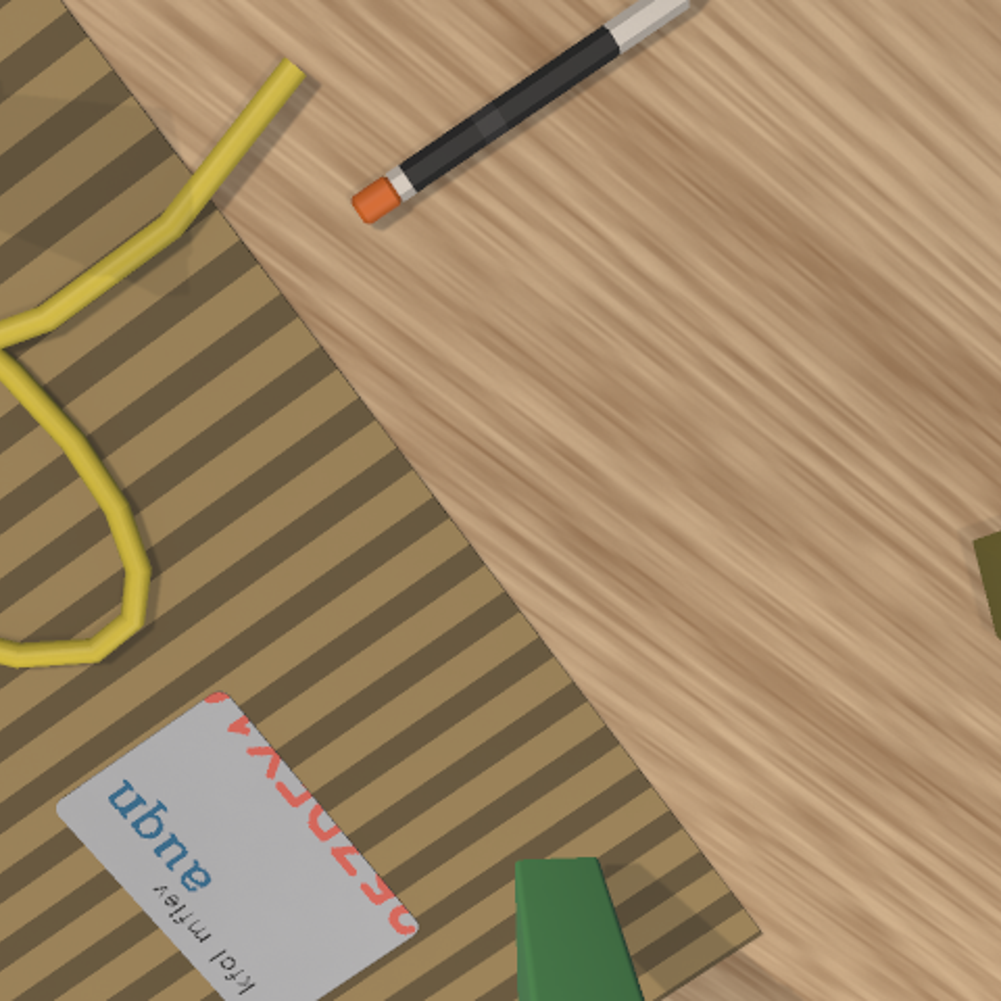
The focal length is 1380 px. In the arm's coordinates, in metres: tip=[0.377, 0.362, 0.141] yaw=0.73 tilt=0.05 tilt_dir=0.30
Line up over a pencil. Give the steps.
Pencil: at (514, 105)
Spot straight below the gripper: (248, 416)
Error right in the picture ≈ 0.064 m
Error up in the picture ≈ 0.069 m
Picture right, in the arm's axes = (cos(yaw), sin(yaw)) = (cos(0.73), sin(0.73)) = (0.745, 0.667)
Picture up, in the arm's axes = (-sin(yaw), cos(yaw)) = (-0.667, 0.745)
Move = error right × picture right + error up × picture up = 0.064 × (0.745, 0.667) + 0.069 × (-0.667, 0.745) = (0.002, 0.094) m
Target = tip + move = (0.377, 0.362) + (0.002, 0.094) = (0.379, 0.456) m
Length of the move = √(0.002² + 0.094²) = 0.094 m
Lined up to begin with (within 0.02 m)? 0.094 ≥ 0.02, so no
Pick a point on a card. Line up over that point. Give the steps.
Card: at (236, 860)
Spot straight below the gripper: (248, 416)
Error right in the picture ≈ -0.011 m
Error up in the picture ≈ -0.116 m
Picture right, in the arm's axes = (cos(yaw), sin(yaw)) = (cos(0.73), sin(0.73)) = (0.745, 0.667)
Picture up, in the arm's axes = (-sin(yaw), cos(yaw)) = (-0.667, 0.745)
Move = error right × picture right + error up × picture up = -0.011 × (0.745, 0.667) + (-0.116) × (-0.667, 0.745) = (0.069, -0.094) m
Target = tip + move = (0.377, 0.362) + (0.069, -0.094) = (0.446, 0.268) m
Length of the move = √(0.069² + (-0.094)²) = 0.117 m
Lined up to begin with (within 0.02 m)? 0.117 ≥ 0.02, so no
